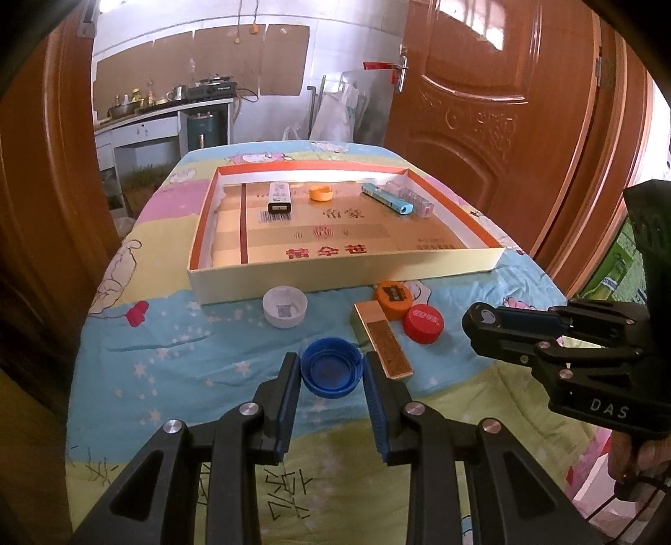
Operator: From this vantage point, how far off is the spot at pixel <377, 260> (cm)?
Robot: Seen from the camera, the spot at pixel <377, 260> lies at a depth of 19.0 cm.
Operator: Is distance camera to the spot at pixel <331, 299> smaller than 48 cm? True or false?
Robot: True
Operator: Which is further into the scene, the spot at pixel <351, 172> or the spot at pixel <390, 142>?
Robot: Comparing the spot at pixel <351, 172> with the spot at pixel <390, 142>, the object at greater depth is the spot at pixel <390, 142>.
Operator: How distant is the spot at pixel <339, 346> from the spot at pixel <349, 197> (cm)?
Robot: As the crow flies, the spot at pixel <349, 197> to the spot at pixel <339, 346> is 24.6 cm.
